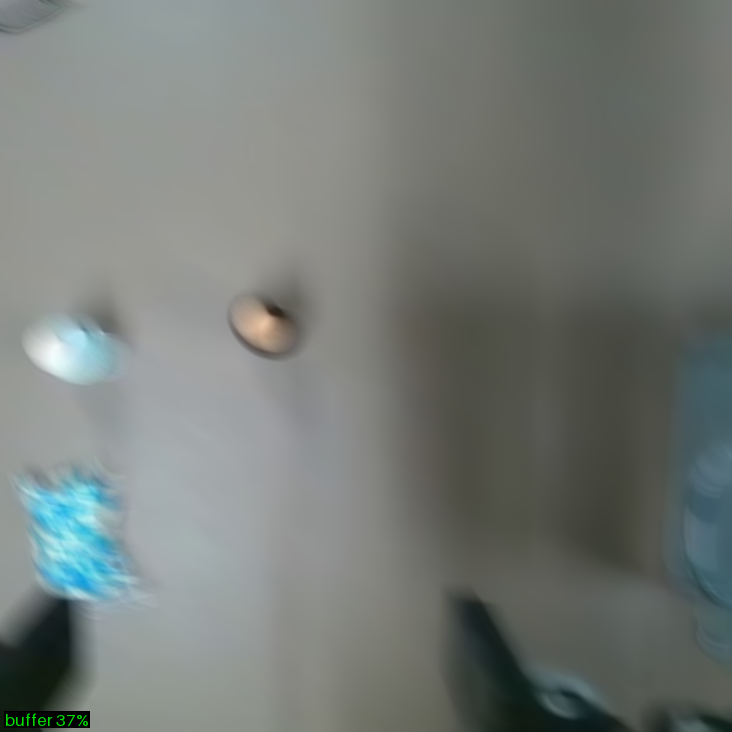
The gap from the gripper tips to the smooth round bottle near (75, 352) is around 42.2 cm.
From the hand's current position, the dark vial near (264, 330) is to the left.
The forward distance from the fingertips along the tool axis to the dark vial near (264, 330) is 36.5 cm.
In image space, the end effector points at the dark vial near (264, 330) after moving up.
